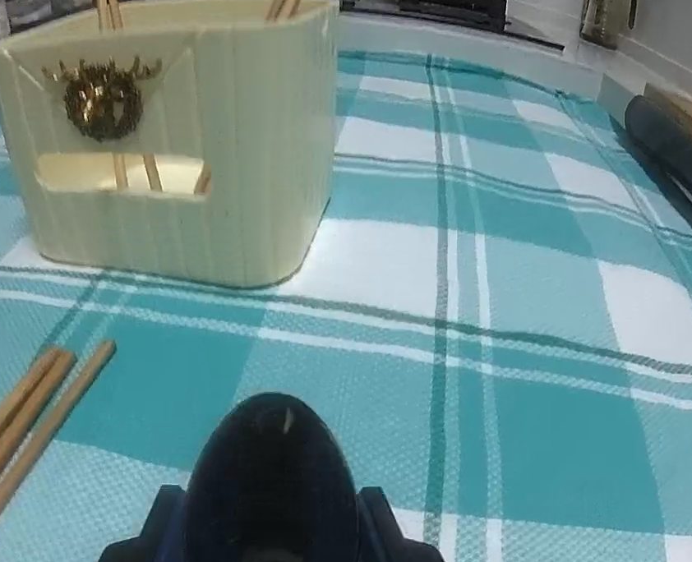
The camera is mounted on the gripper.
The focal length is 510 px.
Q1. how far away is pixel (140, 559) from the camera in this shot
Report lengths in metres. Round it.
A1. 0.08 metres.

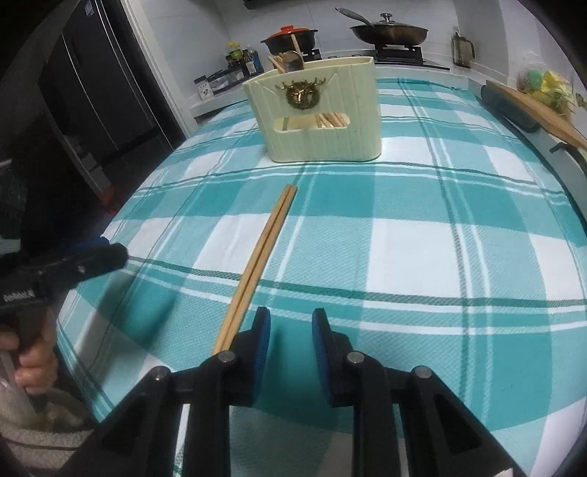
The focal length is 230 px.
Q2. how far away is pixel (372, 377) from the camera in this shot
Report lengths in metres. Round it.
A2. 0.07 metres.

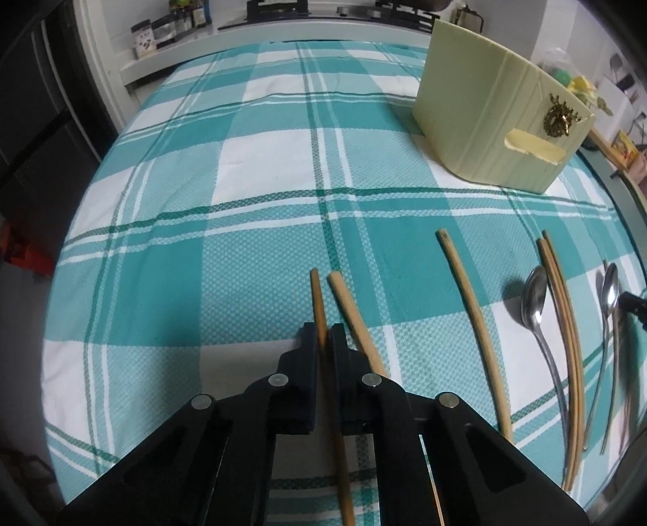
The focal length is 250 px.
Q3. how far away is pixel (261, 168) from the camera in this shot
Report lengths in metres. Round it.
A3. 0.18 metres.

